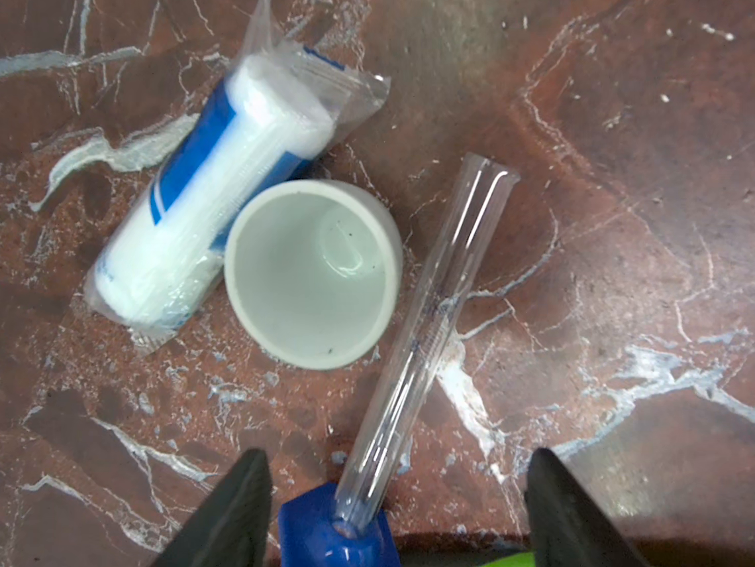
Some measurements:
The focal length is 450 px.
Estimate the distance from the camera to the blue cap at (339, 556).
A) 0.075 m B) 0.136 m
B) 0.136 m
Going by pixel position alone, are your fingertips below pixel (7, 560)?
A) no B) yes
A) no
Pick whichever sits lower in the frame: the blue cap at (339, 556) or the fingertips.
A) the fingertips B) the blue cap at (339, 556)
B) the blue cap at (339, 556)
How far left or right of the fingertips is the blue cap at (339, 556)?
Left 0.017 m
